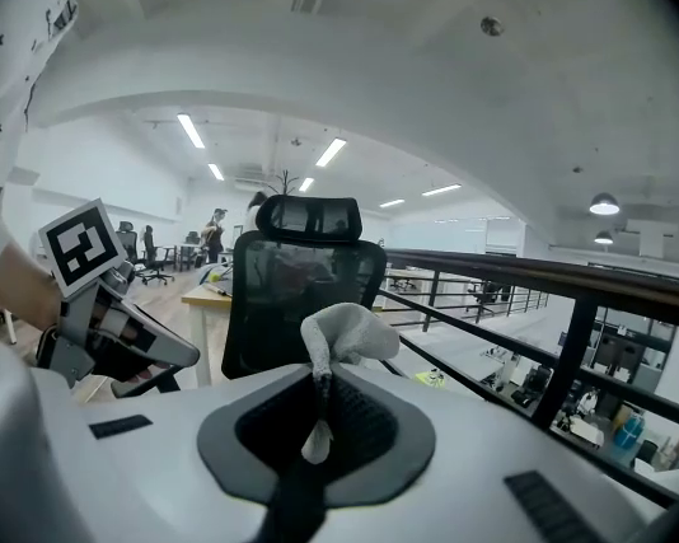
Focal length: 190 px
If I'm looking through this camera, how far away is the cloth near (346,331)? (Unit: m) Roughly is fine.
0.12 m
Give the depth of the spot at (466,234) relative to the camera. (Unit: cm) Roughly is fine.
449 cm
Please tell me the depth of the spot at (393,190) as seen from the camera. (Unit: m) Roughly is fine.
4.95 m
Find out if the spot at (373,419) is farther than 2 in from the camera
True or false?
true
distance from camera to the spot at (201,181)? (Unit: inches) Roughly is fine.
177 in
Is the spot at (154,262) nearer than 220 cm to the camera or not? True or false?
false
